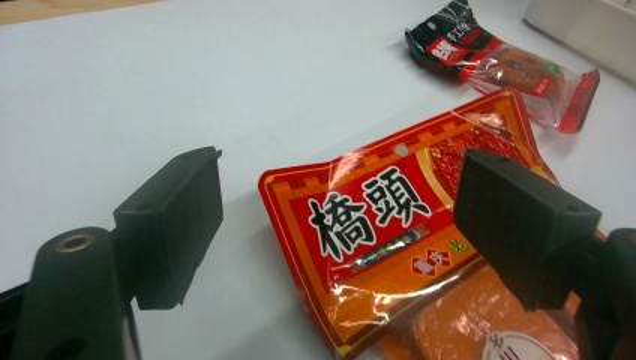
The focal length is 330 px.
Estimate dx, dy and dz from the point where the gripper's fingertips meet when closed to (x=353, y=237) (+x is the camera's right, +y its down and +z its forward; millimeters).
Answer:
(13, 33, 53)

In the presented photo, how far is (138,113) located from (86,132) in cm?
3.0

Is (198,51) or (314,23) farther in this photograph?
(314,23)

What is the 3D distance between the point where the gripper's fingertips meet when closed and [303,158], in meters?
0.093

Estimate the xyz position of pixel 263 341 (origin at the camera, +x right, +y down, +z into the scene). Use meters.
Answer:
(-0.023, 0.067, 0.135)

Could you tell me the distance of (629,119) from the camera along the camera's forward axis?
11.12 inches

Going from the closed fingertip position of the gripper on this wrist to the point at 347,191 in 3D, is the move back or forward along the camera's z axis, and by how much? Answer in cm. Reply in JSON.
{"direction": "forward", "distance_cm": 6.6}

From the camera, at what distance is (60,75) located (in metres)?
0.210

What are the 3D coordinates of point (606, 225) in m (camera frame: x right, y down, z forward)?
(0.183, 0.029, 0.204)

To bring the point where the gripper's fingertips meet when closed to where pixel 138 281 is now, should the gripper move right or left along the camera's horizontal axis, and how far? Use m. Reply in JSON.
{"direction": "left", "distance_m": 0.045}

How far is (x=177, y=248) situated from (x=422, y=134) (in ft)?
0.540

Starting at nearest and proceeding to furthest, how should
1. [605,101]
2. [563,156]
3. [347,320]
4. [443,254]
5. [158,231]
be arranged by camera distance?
[158,231] < [347,320] < [443,254] < [563,156] < [605,101]

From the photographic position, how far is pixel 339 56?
27.3cm

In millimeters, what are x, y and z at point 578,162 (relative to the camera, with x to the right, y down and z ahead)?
(191, -13, 237)

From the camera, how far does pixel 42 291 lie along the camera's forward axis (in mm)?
55

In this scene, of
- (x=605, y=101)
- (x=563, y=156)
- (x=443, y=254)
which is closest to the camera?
(x=443, y=254)

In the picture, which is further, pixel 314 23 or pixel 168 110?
pixel 314 23

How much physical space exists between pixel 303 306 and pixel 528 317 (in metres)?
0.098

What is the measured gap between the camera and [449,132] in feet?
0.673

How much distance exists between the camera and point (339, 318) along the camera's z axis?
13.6 centimetres

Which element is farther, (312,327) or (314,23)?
(314,23)

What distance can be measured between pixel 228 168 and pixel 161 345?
0.093 meters

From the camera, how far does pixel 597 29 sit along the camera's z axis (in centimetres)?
31.5

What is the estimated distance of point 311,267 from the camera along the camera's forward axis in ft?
0.478

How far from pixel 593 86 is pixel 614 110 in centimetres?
4.2

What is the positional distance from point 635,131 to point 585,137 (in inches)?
2.22

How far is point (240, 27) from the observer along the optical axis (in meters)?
0.277
